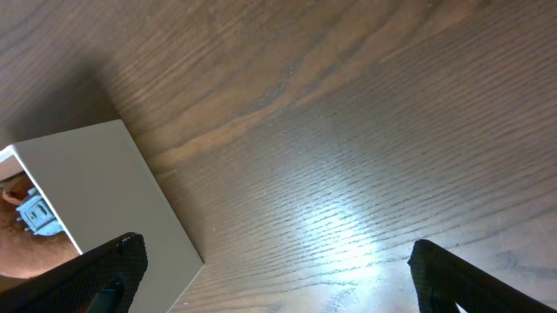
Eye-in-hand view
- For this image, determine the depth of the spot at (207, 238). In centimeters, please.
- Roughly 30.7cm.
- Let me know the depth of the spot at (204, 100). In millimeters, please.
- Maybe 261mm.
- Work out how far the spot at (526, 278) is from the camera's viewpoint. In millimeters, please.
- The spot at (526, 278) sits about 227mm away.
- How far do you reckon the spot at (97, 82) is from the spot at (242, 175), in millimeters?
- approx 179mm
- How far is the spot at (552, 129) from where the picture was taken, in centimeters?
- It's 19.5cm away.
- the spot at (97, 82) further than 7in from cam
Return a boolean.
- true
